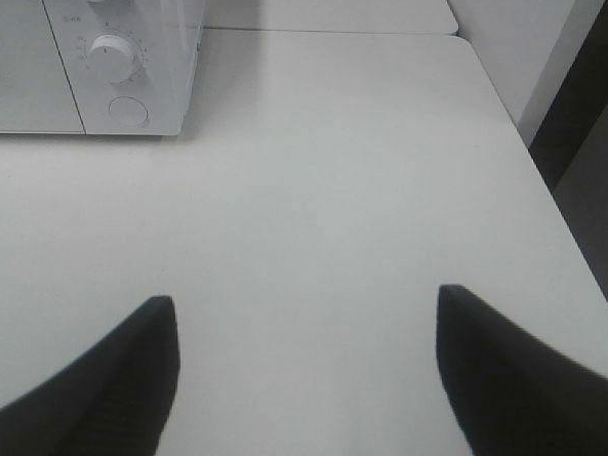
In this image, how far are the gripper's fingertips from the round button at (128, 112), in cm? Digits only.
41.7
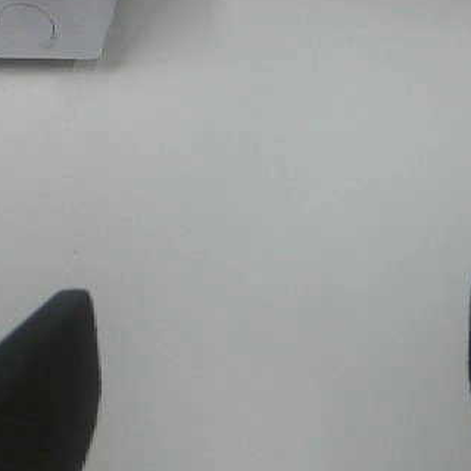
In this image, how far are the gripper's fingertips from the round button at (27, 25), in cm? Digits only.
41.7
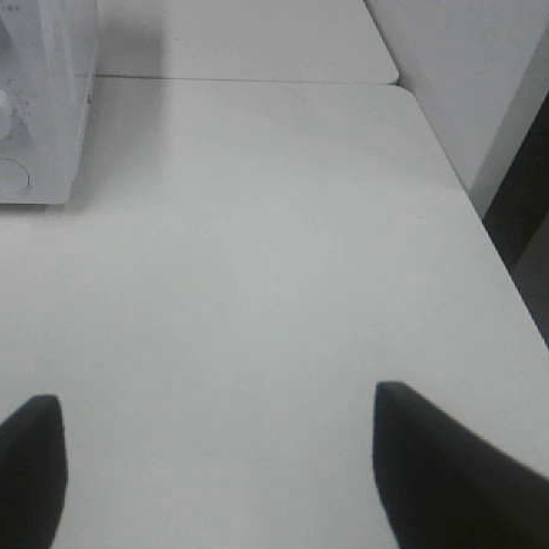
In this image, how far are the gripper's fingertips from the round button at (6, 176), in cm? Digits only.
41.7
